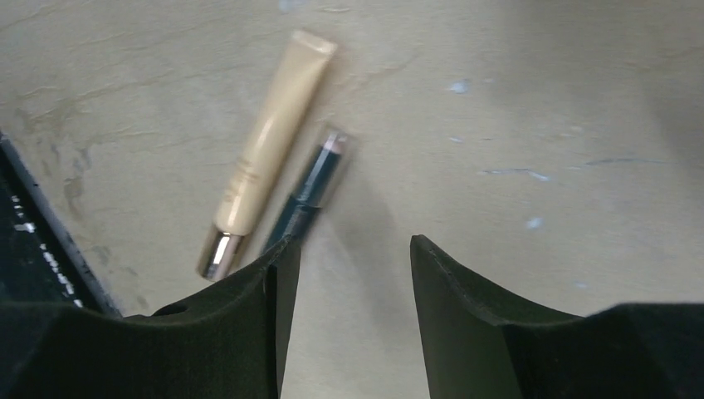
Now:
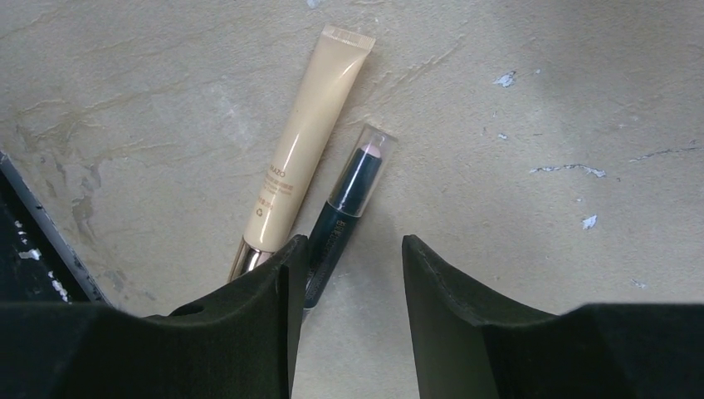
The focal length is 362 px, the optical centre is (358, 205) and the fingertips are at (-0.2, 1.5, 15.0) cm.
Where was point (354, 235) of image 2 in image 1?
[317, 223]
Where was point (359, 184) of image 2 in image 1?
[321, 178]
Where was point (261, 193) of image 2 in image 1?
[231, 181]
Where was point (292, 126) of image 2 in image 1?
[260, 122]
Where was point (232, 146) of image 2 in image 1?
[209, 137]
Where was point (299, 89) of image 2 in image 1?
[269, 88]
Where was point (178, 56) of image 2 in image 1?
[163, 51]
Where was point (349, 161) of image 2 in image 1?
[310, 157]
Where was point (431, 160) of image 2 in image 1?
[388, 159]
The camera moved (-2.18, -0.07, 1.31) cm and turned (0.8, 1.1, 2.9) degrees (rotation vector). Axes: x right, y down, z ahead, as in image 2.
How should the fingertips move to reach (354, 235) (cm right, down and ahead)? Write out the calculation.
In image 1: (317, 223)
Lens distortion: small
Corrected for the turn = (317, 223) rotated by (-0.8, -1.1, -2.9) degrees = (311, 230)
Disparity in x = 311 - 354 = -43 px
Pixels from centre = 311 - 358 = -47 px
Depth = (focal length × move right - pixels from centre × move ahead) / disparity = (362 × (-2.18) - (-47) × 1.31) / (-43) = (-789.16 - (-61.57)) / (-43) = -727.59 / (-43) = 16.9 cm
Right of the camera = (x - centre x) × depth / focal length = (354 - 358) × 16.9 / 362 = -0.2 cm
Down from the camera = (y - centre y) × depth / focal length = (235 - 205) × 16.9 / 362 = 1.4 cm
Offset = (right, down, depth) - fingertips = (-0.2, 1.4, 16.9) - (-0.2, 1.5, 15.0) = (0.0, -0.1, 1.9) cm
Between the fingers? maybe
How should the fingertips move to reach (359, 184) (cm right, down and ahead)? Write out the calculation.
In image 1: (321, 178)
Lens distortion: small
Corrected for the turn = (321, 178) rotated by (-0.8, -1.1, -2.9) degrees = (313, 185)
Disparity in x = 313 - 359 = -46 px
Pixels from centre = 313 - 358 = -45 px
Depth = (focal length × move right - pixels from centre × move ahead) / disparity = (362 × (-2.18) - (-45) × 1.31) / (-46) = (-789.16 - (-58.95)) / (-46) = -730.21 / (-46) = 15.9 cm
Right of the camera = (x - centre x) × depth / focal length = (359 - 358) × 15.9 / 362 = 0.0 cm
Down from the camera = (y - centre y) × depth / focal length = (184 - 205) × 15.9 / 362 = -0.9 cm
Offset = (right, down, depth) - fingertips = (0.0, -0.9, 15.9) - (-0.2, 1.5, 15.0) = (0.2, -2.4, 0.9) cm
Between the fingers? no
